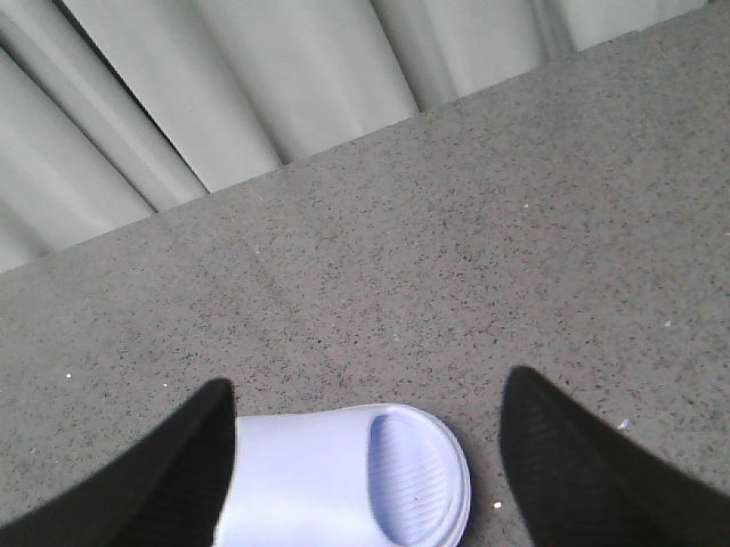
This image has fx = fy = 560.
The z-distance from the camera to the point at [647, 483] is 73 mm.
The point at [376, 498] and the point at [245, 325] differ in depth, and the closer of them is the point at [376, 498].
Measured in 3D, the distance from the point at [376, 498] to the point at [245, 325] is 225 mm.
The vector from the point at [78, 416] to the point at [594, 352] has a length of 414 mm.
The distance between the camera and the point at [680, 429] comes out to 286 mm.
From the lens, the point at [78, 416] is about 477 mm away.
